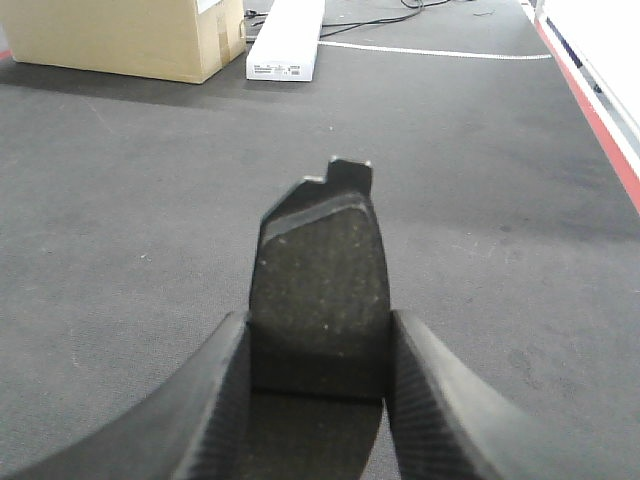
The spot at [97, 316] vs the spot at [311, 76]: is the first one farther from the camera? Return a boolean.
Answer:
false
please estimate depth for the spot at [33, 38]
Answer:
103.2 cm
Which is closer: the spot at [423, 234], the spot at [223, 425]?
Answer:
the spot at [223, 425]
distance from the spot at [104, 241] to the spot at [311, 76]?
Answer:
59.1 cm
